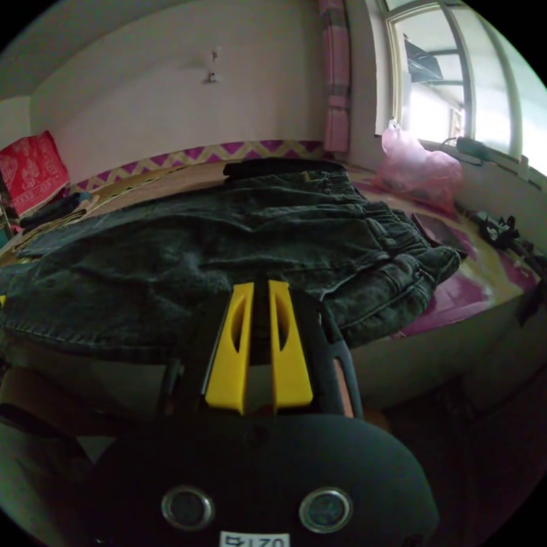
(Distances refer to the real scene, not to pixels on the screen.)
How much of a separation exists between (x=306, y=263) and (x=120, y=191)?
1286 mm

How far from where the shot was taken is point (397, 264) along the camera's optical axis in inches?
9.51

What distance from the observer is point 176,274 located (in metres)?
0.24

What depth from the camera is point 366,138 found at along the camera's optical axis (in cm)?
132.6

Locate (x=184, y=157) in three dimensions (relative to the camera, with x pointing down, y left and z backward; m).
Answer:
(-1.254, 0.925, -1.769)

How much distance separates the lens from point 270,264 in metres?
0.27

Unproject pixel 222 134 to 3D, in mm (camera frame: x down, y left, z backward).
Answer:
(-1441, 510, -1709)

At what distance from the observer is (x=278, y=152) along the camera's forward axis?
187.6 cm

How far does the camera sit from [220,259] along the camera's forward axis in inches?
10.98

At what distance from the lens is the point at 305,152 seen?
6.210 ft

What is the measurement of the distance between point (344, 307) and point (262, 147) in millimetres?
2127

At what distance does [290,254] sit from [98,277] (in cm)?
33.2

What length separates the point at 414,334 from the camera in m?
0.20

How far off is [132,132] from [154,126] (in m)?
0.28

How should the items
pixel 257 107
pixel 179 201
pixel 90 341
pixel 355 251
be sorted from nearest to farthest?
1. pixel 90 341
2. pixel 355 251
3. pixel 179 201
4. pixel 257 107

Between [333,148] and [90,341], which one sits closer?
[90,341]

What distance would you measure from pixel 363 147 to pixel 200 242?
1762 mm

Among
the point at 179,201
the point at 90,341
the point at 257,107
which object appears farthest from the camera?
the point at 257,107

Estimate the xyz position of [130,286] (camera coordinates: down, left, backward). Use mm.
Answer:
(17, 207, -238)

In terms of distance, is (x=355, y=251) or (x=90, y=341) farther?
(x=355, y=251)

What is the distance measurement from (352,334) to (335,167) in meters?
0.60

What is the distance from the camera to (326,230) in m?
0.31

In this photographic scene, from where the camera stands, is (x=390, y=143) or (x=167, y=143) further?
(x=167, y=143)
